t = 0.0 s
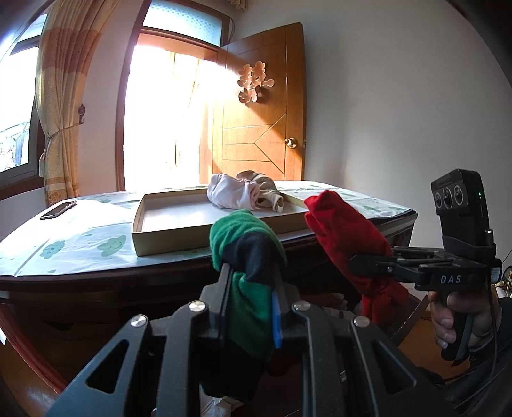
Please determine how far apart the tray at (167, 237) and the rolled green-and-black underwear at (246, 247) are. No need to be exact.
14 cm
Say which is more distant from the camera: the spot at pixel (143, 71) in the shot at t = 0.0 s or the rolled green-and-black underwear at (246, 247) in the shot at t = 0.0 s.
The spot at pixel (143, 71) in the shot at t = 0.0 s
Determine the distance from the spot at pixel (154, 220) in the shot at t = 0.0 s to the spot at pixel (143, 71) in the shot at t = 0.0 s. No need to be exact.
312 cm
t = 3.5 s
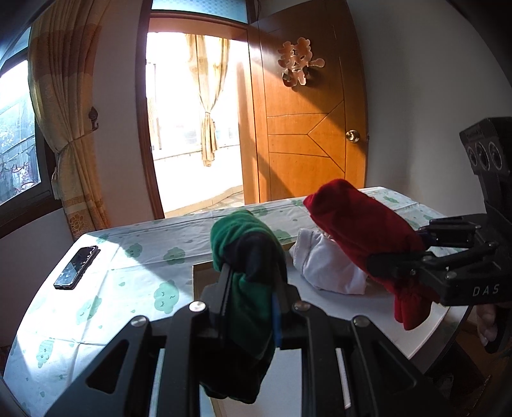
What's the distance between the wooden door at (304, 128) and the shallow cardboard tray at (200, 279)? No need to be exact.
102 cm
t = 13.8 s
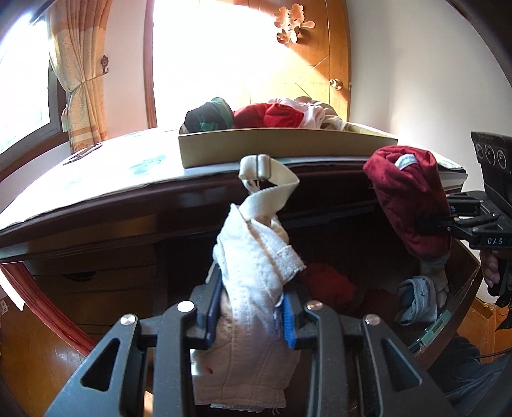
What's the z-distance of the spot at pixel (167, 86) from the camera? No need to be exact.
97 cm
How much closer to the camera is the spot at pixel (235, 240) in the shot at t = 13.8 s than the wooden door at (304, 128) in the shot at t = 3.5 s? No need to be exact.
90 cm
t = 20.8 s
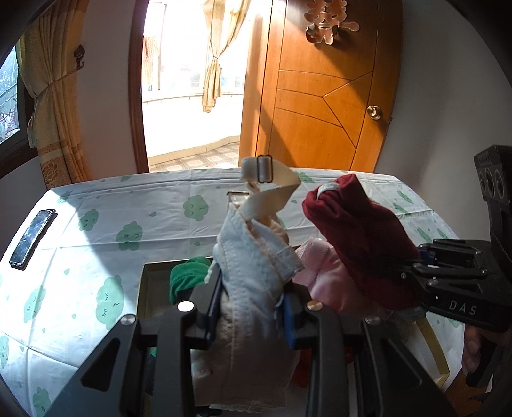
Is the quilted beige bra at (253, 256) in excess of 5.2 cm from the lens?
Yes
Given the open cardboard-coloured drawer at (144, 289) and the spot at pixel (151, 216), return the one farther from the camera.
The spot at pixel (151, 216)
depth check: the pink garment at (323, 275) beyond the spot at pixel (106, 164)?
No
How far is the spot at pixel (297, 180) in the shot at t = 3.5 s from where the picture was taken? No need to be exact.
119 cm
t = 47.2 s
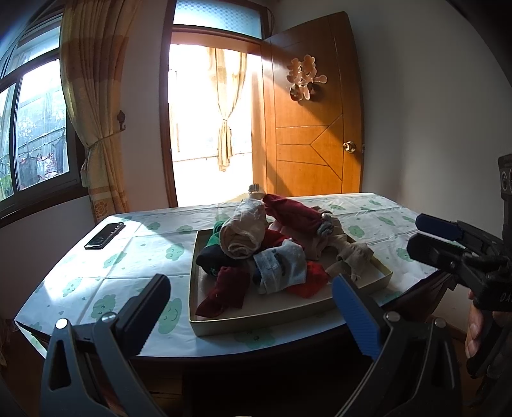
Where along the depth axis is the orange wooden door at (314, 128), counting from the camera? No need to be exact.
108 cm
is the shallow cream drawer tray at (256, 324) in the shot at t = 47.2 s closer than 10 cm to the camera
No
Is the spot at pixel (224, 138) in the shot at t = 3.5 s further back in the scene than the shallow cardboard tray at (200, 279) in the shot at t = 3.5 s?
Yes
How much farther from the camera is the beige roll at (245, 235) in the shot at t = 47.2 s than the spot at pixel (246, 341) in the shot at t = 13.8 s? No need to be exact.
22 cm
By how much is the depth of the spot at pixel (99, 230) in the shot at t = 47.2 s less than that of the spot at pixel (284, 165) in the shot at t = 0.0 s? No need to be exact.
67 cm
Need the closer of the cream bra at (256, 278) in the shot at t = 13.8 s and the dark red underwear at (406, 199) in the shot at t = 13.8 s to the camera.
The cream bra
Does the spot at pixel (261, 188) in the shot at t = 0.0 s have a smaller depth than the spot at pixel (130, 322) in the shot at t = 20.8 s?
No
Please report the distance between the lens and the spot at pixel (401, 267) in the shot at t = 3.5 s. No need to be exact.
10 cm
